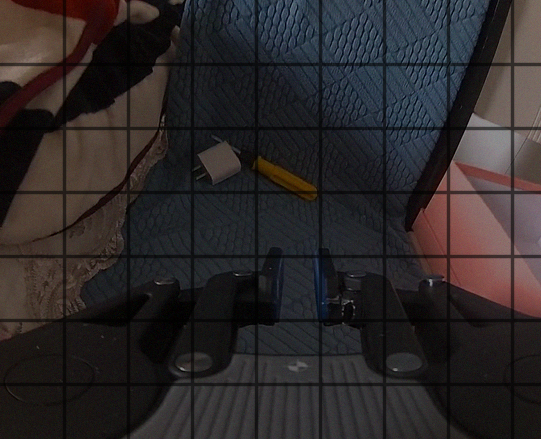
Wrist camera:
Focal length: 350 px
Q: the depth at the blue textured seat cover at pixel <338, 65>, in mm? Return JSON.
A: {"result_mm": 394}
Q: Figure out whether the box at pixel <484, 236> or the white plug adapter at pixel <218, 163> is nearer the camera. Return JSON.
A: {"result": "box"}
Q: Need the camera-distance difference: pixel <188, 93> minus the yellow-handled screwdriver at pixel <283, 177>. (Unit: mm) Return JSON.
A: {"result_mm": -63}
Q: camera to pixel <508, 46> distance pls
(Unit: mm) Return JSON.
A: {"result_mm": 351}
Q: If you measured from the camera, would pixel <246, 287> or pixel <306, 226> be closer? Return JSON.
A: {"result": "pixel <246, 287>"}
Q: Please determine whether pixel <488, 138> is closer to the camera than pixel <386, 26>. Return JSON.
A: {"result": false}
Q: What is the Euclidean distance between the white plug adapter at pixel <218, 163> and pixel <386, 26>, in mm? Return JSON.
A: {"result_mm": 270}
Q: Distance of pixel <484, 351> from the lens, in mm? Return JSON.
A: {"result_mm": 59}
